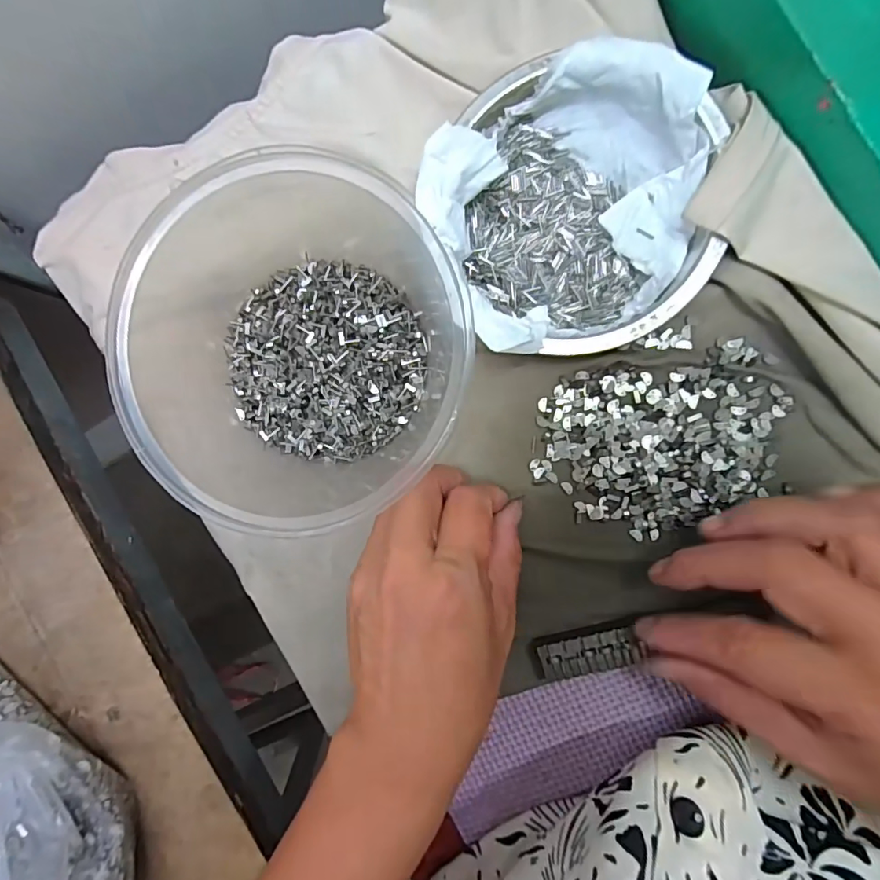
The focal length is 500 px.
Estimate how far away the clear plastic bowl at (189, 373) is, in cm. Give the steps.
Opposite edges: (282, 147), (282, 534)
Physical size ≈ 17.2 cm
Size in the image = 534 − 147 = 387 px
Distance = focal length × physical size / size in the image = 500 × 17.2 / 387 = 22.2 cm
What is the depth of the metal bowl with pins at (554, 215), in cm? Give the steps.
Opposite edges: (584, 40), (584, 354)
Physical size ≈ 13.4 cm
Size in the image = 354 − 40 = 314 px
Distance = focal length × physical size / size in the image = 500 × 13.4 / 314 = 21.3 cm
